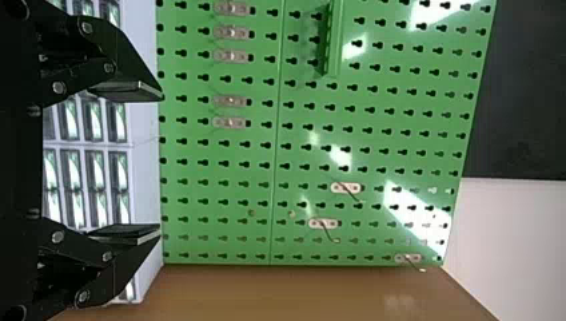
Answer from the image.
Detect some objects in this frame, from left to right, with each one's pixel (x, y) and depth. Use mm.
1. green metal pegboard: [294, 131], 722 mm
2. green metal bracket: [333, 64], 644 mm
3. black panel: [519, 133], 869 mm

